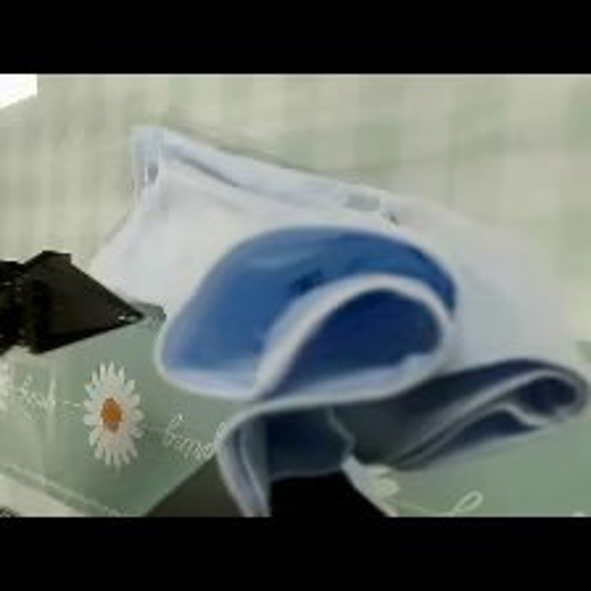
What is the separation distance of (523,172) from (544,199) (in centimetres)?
2.2

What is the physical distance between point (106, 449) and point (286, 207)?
1.205ft

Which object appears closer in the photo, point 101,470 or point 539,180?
point 539,180

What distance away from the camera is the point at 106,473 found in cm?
69.2

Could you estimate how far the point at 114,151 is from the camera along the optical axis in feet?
2.184

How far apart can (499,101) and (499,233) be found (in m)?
0.084

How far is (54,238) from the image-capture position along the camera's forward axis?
758 millimetres

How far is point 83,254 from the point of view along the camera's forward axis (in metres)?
0.716

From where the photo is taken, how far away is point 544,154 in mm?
371

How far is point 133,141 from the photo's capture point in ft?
2.091

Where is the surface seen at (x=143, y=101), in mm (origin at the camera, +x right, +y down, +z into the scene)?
(-117, -236, 628)

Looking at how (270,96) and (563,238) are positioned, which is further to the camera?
(270,96)

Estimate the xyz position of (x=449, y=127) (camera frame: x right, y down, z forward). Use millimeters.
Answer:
(131, -136, 409)

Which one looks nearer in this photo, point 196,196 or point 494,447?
point 494,447

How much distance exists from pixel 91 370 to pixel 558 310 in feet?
1.677

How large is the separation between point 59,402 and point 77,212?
9.30 inches

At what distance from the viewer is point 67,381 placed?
29.28 inches

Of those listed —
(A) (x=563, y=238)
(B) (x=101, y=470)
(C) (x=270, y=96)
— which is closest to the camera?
(A) (x=563, y=238)

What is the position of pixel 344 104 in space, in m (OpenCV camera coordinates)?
(0.067, -0.172, 0.462)

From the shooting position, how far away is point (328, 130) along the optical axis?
0.474m

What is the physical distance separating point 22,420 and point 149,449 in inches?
10.78

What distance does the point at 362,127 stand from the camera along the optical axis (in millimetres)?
454

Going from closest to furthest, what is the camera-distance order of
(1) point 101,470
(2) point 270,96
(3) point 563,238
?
1. (3) point 563,238
2. (2) point 270,96
3. (1) point 101,470
